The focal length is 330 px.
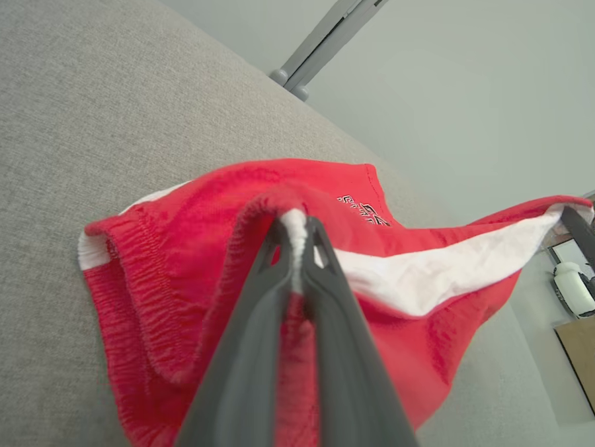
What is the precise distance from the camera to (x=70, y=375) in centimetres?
13.4

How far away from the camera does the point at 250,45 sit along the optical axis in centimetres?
66.9

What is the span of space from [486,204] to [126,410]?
1.254m

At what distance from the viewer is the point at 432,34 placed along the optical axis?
2.203 feet

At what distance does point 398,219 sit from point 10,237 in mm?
380

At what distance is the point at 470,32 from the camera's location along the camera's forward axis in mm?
669

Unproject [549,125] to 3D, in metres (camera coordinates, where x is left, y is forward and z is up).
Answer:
(-0.695, 0.878, 0.270)

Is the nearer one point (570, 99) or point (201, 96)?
point (201, 96)

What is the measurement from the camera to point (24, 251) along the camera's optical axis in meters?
0.138

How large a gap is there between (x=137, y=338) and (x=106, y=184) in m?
0.086

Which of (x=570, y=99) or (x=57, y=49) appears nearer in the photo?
(x=57, y=49)

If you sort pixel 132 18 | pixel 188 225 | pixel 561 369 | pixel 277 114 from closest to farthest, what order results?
1. pixel 188 225
2. pixel 132 18
3. pixel 277 114
4. pixel 561 369

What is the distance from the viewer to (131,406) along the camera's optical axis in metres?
0.141

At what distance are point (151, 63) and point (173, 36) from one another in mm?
63

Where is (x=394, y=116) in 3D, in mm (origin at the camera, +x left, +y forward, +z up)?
(-253, 836, 280)

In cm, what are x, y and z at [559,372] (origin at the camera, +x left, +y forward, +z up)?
(-163.2, 202.7, -92.8)

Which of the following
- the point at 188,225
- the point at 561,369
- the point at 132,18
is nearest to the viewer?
the point at 188,225

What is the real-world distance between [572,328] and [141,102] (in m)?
2.963

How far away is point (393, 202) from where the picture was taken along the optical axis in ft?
1.449

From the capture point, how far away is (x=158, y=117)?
223 millimetres

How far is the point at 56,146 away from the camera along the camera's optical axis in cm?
16.6

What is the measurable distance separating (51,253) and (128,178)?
0.199 ft

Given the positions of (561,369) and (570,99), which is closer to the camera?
(570,99)
